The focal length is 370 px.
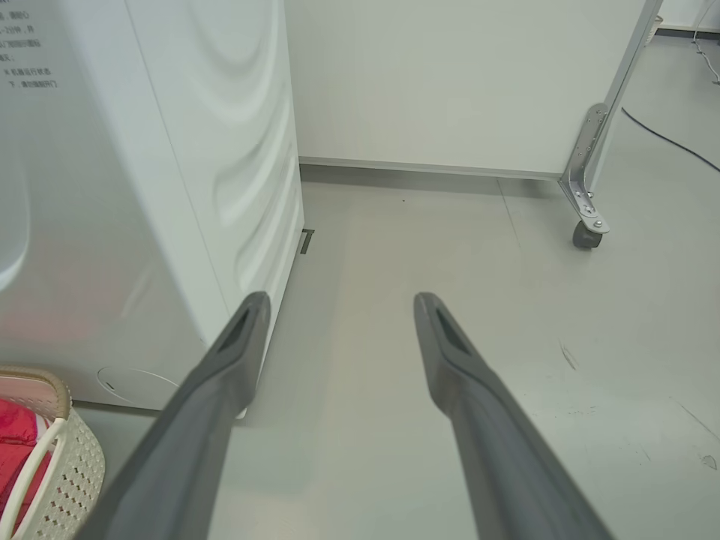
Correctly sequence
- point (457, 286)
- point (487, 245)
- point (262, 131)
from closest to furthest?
point (262, 131)
point (457, 286)
point (487, 245)

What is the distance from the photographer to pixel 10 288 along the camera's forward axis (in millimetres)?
289

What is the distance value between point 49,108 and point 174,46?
0.11 m

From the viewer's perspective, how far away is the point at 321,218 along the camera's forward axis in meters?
0.84

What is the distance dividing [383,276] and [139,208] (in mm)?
510

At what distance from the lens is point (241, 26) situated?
393 millimetres

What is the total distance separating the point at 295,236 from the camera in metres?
0.71

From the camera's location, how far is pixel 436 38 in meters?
0.70

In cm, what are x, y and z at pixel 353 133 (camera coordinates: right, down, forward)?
(-1.8, -29.7, 82.3)

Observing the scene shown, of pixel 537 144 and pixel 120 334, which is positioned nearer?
pixel 120 334

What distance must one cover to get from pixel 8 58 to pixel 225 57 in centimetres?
21.1

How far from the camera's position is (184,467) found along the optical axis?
5.5 centimetres

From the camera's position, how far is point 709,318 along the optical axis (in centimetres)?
64.8

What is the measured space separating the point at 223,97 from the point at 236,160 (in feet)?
0.21

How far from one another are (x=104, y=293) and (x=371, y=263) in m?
0.50

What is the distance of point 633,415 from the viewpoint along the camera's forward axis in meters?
0.51

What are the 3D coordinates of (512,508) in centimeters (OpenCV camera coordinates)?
(2.3, 3.6, 5.4)

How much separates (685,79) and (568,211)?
147.1cm

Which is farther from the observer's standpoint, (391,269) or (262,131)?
(391,269)

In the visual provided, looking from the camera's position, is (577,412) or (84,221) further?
(577,412)

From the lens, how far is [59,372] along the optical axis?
38.8 cm

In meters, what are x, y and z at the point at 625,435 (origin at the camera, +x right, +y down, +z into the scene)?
(0.350, 0.219, 0.487)

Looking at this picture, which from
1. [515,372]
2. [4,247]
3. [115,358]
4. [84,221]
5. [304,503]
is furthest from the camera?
[515,372]
